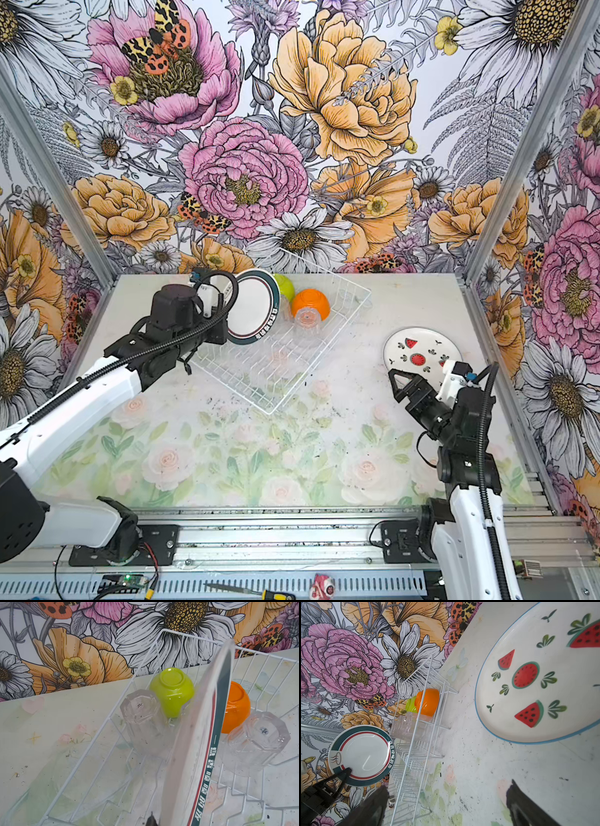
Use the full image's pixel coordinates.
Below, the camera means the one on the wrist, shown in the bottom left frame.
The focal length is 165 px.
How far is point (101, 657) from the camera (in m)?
0.411
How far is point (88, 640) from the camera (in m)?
0.372
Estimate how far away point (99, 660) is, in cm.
41.4
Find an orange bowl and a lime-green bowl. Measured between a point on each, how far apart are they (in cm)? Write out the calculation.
Orange bowl: pixel (235, 708), depth ≈ 31.1 cm
Lime-green bowl: pixel (172, 691), depth ≈ 33.2 cm
Gap in the image plane ≈ 12.4 cm
Depth gap = 33.2 - 31.1 = 2.1 cm
Distance = sqrt(gap in the image plane^2 + depth gap^2) = sqrt(12.4^2 + 2.1^2) = 12.6 cm
